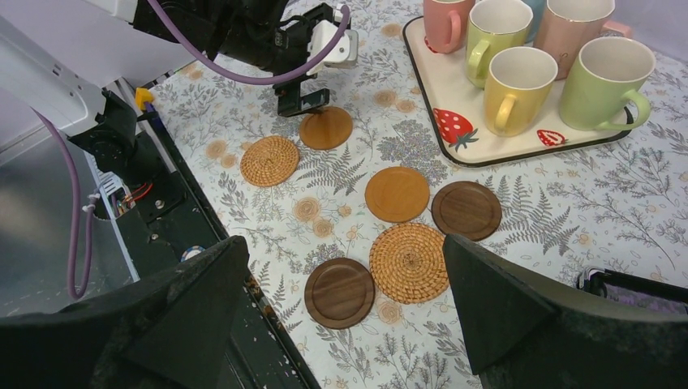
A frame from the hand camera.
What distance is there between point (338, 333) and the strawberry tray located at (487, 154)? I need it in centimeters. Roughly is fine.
About 32 cm.

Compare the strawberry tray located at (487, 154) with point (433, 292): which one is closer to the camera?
Point (433, 292).

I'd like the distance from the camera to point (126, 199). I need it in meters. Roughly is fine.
About 0.58 m.

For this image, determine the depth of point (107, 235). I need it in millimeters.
About 554 mm.

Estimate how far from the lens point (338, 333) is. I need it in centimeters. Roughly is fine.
About 42 cm.

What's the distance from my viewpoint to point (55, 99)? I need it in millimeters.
About 416 mm.

